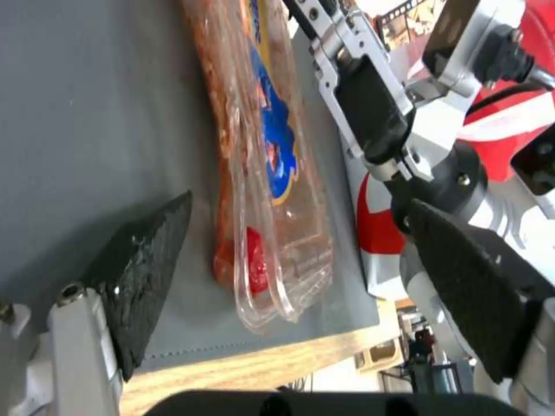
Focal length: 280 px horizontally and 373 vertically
Give me the depth of the surface at (156, 54). I need it in centimetres. Roughly is fine. Just the number. 14
Give me the depth of the surface at (266, 351). I need it in centimetres. Roughly is fine. Just the number. 17
Give me the depth of the surface at (57, 133). I need it in centimetres. Roughly is fine. Just the number. 9
Give me the depth of the surface at (216, 349). I need it in centimetres. Roughly is fine. Just the number. 14
Give me the depth of the surface at (386, 228). I need it in centimetres. Roughly is fine. Just the number. 39
